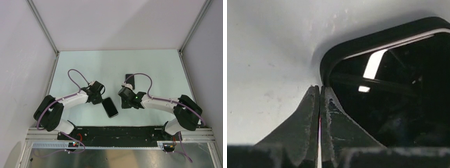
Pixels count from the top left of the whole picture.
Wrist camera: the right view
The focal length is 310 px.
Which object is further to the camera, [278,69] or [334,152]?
[278,69]

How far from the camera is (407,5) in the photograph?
0.153 m

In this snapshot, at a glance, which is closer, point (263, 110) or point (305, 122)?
point (305, 122)

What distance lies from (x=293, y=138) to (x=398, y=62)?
0.268ft

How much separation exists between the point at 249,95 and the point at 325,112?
0.198ft

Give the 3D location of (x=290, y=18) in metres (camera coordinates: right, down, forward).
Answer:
(-0.023, -0.031, 0.139)

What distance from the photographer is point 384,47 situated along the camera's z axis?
146 mm

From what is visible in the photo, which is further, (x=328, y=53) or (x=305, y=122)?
(x=328, y=53)

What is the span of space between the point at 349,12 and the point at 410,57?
3.8cm

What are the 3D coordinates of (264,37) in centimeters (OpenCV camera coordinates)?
(-3.5, -2.2, 14.0)

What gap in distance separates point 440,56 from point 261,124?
3.95 inches

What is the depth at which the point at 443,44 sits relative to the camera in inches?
6.00

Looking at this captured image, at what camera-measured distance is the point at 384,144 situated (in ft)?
0.580

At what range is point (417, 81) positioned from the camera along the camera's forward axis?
0.522 ft

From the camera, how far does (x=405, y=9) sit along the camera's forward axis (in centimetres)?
15.3

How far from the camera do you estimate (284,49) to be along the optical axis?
14.6 cm

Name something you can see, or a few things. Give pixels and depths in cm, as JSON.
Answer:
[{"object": "phone", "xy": [403, 88], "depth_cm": 15.9}]

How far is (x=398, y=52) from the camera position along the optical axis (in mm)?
148
